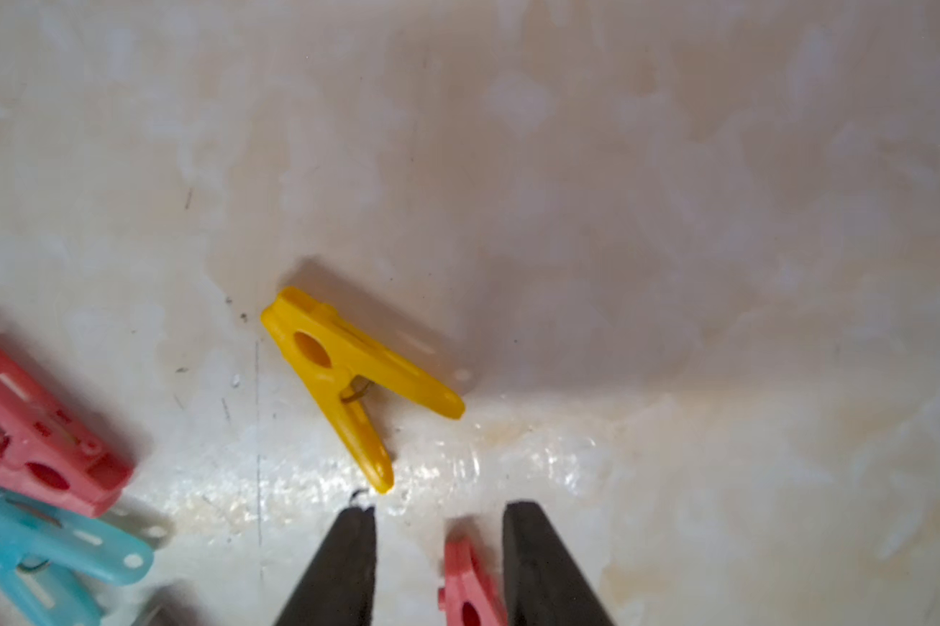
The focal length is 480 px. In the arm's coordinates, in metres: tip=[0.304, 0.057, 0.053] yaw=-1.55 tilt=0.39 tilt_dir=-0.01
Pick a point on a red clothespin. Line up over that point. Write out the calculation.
Red clothespin: pixel (469, 612)
Spot straight below the gripper: (445, 450)
Error right in the picture ~ 0.007 m
Error up in the picture ~ -0.040 m
Picture right, in the arm's axes = (cos(yaw), sin(yaw)) = (cos(-1.55), sin(-1.55)) = (0.021, -1.000)
Picture up, in the arm's axes = (-sin(yaw), cos(yaw)) = (1.000, 0.021)
Move = error right * picture right + error up * picture up = 0.007 * (0.021, -1.000) + (-0.040) * (1.000, 0.021) = (-0.040, -0.008) m
Goal = tip + move = (0.304, 0.057) + (-0.040, -0.008) = (0.264, 0.049) m
Distance to move = sqrt((-0.040)**2 + (-0.008)**2) = 0.041 m
Lined up to begin with (within 0.02 m)? 0.041 >= 0.02, so no
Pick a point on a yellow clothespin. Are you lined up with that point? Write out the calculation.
Yellow clothespin: pixel (337, 367)
Spot straight below the gripper: (445, 450)
Error right in the picture ~ -0.028 m
Error up in the picture ~ 0.026 m
Picture right, in the arm's axes = (cos(yaw), sin(yaw)) = (cos(-1.55), sin(-1.55)) = (0.021, -1.000)
Picture up, in the arm's axes = (-sin(yaw), cos(yaw)) = (1.000, 0.021)
Move = error right * picture right + error up * picture up = -0.028 * (0.021, -1.000) + 0.026 * (1.000, 0.021) = (0.025, 0.029) m
Goal = tip + move = (0.304, 0.057) + (0.025, 0.029) = (0.329, 0.086) m
Distance to move = sqrt(0.025**2 + 0.029**2) = 0.038 m
Lined up (within 0.02 m)? 0.038 >= 0.02, so no
